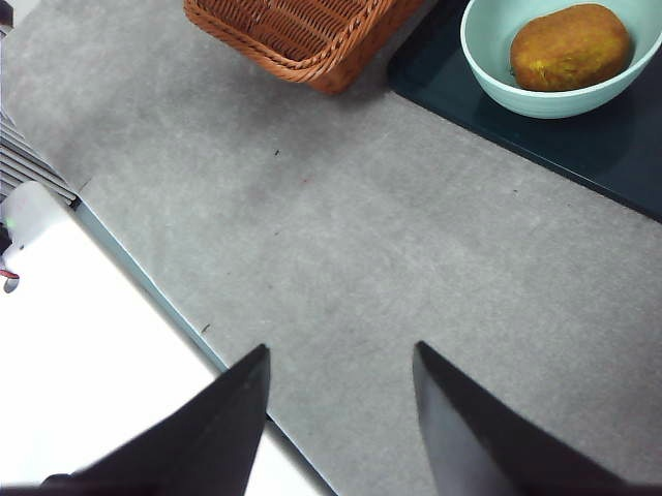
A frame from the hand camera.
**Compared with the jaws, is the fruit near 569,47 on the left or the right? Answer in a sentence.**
For alignment with the fruit near 569,47, the direction of travel is right.

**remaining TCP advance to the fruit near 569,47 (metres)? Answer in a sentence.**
Depth-wise, along the approach, the fruit near 569,47 lies in front of the fingers by 0.21 m.

